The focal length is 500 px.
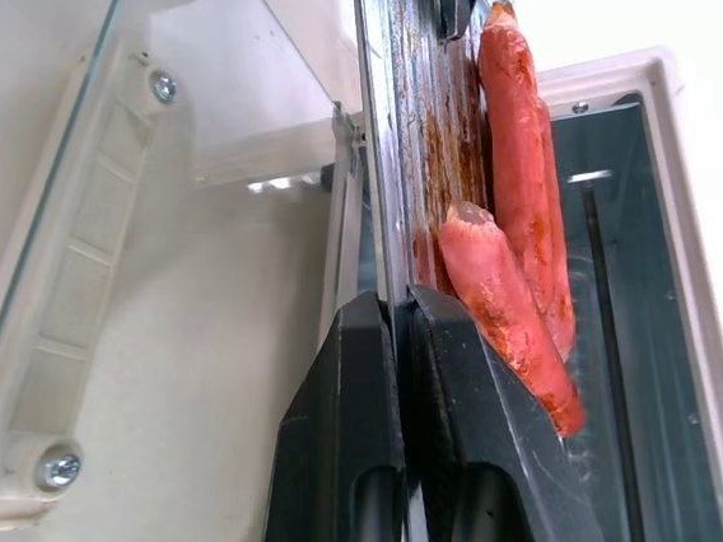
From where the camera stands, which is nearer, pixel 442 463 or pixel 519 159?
pixel 442 463

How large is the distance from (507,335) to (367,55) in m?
0.071

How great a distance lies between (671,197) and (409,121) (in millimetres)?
152

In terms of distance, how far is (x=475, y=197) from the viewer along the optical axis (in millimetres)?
151

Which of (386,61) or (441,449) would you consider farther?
(386,61)

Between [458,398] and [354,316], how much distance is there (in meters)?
0.023

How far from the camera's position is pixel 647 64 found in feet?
0.745

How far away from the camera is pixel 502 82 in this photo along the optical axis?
0.520 feet

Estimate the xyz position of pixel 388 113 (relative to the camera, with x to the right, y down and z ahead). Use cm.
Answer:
(0.5, -3.0, 9.6)

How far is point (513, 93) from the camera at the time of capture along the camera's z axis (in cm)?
15.7

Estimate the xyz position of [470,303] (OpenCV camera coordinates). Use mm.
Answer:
(25, 7, 115)

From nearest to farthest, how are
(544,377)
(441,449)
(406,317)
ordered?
1. (441,449)
2. (406,317)
3. (544,377)

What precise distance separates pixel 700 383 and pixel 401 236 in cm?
15.6

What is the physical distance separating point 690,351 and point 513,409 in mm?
166

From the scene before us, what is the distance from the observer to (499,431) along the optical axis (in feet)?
0.195

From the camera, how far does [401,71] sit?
0.111 metres

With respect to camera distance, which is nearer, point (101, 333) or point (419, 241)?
point (419, 241)

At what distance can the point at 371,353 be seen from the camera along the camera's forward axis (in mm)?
71

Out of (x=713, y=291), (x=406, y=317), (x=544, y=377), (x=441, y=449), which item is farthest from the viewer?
(x=713, y=291)

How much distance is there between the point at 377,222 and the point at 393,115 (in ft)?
0.085

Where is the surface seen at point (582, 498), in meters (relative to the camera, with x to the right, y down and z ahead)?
(0.026, 0.026, 0.058)

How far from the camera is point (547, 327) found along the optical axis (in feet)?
0.444

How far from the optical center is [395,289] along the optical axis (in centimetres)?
8.6
